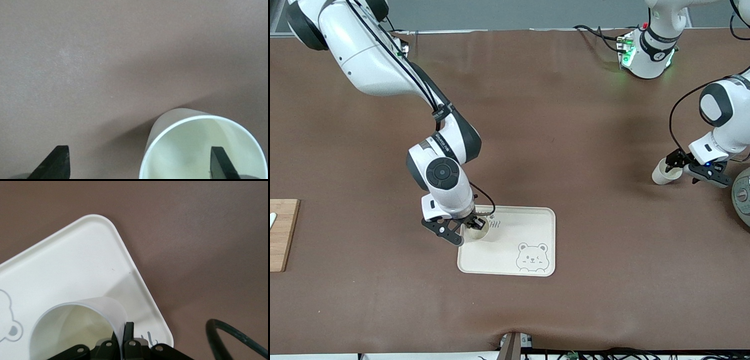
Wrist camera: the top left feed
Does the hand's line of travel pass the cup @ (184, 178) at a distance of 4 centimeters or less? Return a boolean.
False

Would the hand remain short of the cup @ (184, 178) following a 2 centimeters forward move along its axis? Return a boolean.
True

